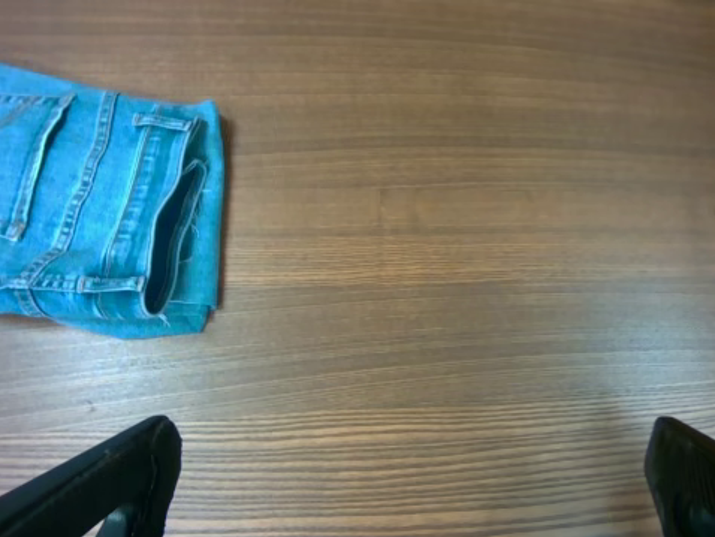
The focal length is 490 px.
[request] side-to-side offset of the denim at (81, 165) from fingertips
Round it. Reply in plain English.
[reply] Relative to the jaws, the side-to-side position of the denim at (81, 165) is 0.29 m to the left.
[request] what's the forward distance to the denim at (81, 165) from the fingertips along the approach axis
Round it. Reply in plain English.
[reply] In the pointing direction, the distance still to close between the jaws and the denim at (81, 165) is 0.34 m.
